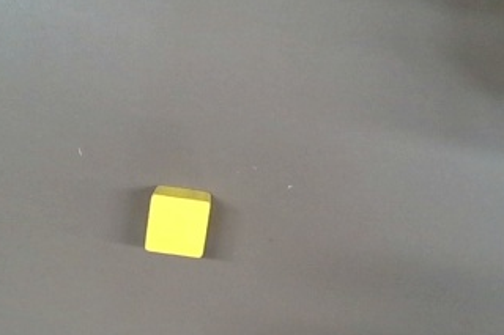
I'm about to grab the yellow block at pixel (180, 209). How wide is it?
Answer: My estimate is 2.0 inches.
